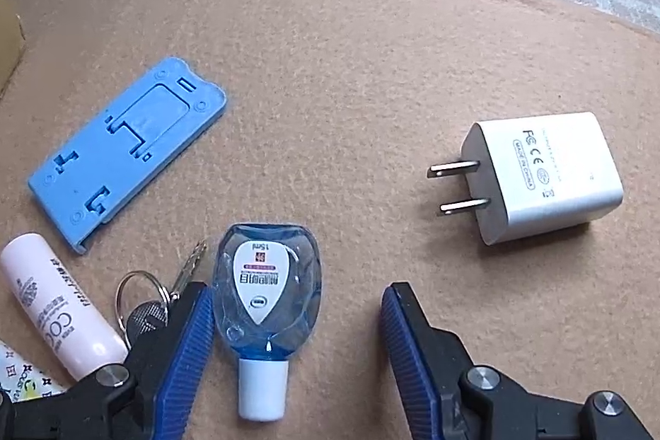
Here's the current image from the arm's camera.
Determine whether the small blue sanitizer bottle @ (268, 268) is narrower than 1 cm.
nope
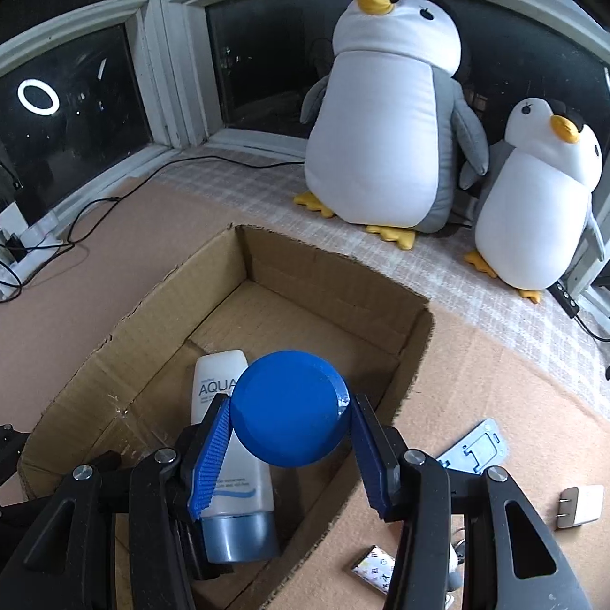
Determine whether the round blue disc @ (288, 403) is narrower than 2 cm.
nope
